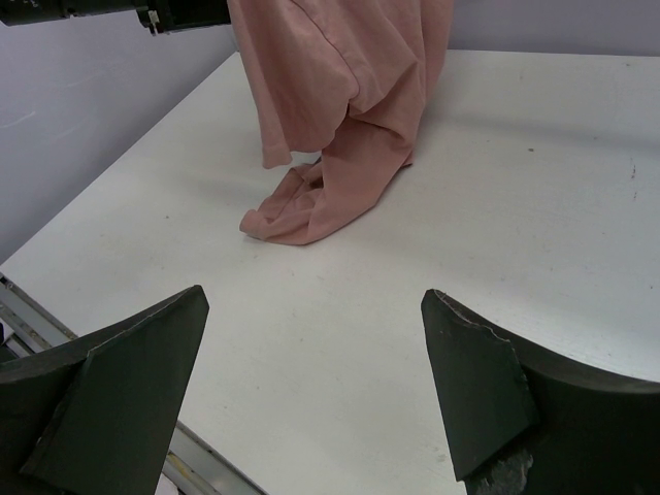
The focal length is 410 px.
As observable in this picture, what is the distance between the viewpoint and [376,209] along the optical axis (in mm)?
518

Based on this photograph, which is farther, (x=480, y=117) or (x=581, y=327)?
(x=480, y=117)

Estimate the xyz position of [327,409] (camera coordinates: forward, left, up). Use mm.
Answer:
(383, 3, -148)

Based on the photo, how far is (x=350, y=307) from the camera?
443 millimetres

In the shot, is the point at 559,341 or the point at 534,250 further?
the point at 534,250

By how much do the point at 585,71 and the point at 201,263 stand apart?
23.62 inches

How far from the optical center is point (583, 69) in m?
0.568

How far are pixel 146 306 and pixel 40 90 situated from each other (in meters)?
0.464

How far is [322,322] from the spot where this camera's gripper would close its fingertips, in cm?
29.8

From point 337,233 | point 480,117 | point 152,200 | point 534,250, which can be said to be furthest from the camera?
point 152,200

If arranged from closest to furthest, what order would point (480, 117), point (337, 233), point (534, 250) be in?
point (534, 250) → point (337, 233) → point (480, 117)

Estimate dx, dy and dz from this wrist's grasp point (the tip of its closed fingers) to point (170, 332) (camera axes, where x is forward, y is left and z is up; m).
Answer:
(-0.032, 0.040, -0.006)

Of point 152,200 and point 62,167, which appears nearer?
point 152,200

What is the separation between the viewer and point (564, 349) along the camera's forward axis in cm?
35.5

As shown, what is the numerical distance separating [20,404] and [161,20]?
37.7 cm

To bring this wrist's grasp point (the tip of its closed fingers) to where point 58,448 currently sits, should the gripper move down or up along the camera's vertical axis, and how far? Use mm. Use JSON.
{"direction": "down", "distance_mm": 17}

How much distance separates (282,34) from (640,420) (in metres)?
0.384

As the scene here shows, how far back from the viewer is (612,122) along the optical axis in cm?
49.4

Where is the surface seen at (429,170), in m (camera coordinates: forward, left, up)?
(0.533, -0.131, 0.110)

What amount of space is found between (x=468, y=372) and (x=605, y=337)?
32.6cm

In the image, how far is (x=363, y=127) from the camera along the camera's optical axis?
0.501 metres

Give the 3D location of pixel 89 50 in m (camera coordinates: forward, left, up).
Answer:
(0.730, 0.441, 0.373)

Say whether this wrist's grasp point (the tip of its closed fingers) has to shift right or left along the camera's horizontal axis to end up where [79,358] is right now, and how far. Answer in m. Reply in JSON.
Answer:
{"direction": "left", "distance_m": 0.045}

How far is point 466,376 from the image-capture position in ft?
0.342

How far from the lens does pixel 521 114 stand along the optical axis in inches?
21.57

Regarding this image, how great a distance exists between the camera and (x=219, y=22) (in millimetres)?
374

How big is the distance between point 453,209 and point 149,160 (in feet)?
1.887
